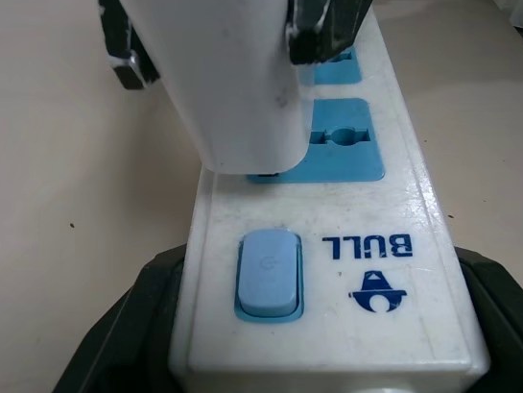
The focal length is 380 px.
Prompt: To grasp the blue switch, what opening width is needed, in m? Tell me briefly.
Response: 0.013m, roughly.

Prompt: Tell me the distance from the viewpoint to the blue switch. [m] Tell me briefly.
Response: Close to 0.072m.

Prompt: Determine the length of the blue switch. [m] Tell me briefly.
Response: It measures roughly 0.019m.

